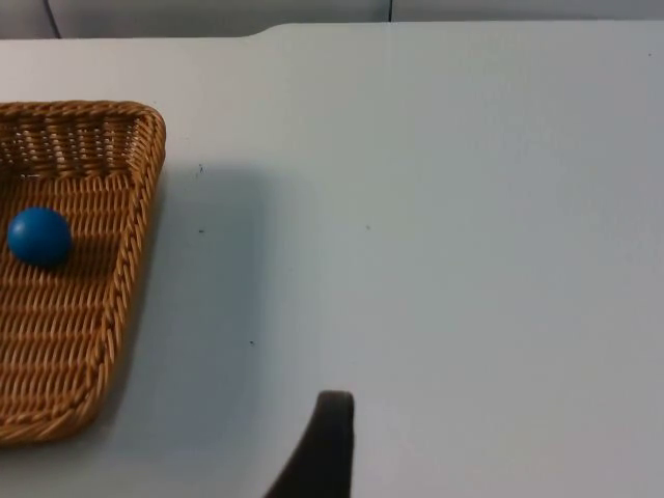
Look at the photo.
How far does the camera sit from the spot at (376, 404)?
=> 422mm
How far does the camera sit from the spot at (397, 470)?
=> 392mm
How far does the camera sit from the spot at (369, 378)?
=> 435mm
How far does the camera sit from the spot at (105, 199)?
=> 541mm
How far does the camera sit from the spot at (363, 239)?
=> 520mm
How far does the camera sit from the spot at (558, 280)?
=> 488mm
